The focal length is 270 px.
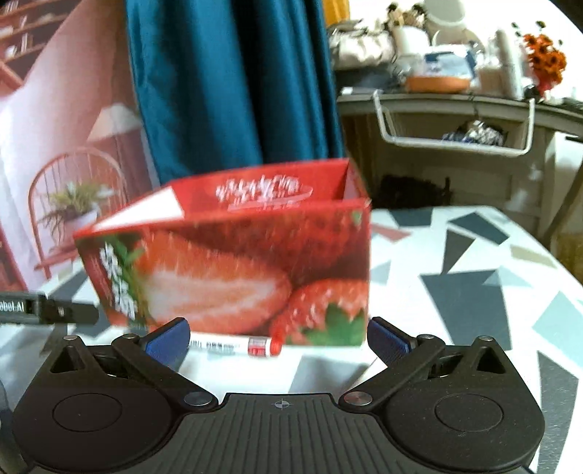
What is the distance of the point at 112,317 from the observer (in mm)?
285

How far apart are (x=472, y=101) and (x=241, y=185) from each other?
0.480m

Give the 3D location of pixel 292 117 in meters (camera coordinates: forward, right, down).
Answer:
(0.494, 0.026, -0.274)

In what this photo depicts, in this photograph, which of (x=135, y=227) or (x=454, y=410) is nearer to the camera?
(x=454, y=410)

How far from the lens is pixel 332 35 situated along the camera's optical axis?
1.625ft

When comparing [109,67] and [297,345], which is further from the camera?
[109,67]

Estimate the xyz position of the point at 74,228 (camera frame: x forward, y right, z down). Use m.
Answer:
(0.796, -0.758, -0.099)

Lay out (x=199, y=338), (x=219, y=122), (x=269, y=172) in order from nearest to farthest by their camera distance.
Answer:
1. (x=199, y=338)
2. (x=269, y=172)
3. (x=219, y=122)

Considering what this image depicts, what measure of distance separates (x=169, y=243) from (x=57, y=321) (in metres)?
0.115

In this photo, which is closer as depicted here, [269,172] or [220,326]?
[220,326]

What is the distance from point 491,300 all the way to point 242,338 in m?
0.270

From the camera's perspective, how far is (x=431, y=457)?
0.035 meters

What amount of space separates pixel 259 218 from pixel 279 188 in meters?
0.224

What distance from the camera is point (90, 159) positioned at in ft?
2.561

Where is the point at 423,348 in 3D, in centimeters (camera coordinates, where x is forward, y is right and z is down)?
(7.7, 4.8, 3.1)

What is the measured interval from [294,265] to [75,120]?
1027 mm

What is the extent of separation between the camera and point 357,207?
0.170 meters

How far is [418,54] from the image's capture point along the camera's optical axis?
0.608 m

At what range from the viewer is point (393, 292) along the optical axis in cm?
28.5

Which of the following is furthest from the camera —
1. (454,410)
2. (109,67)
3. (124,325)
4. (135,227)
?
(109,67)

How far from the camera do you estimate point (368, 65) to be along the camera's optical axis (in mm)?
529

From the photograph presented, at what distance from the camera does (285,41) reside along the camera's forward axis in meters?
0.412

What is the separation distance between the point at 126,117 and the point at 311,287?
1043 mm
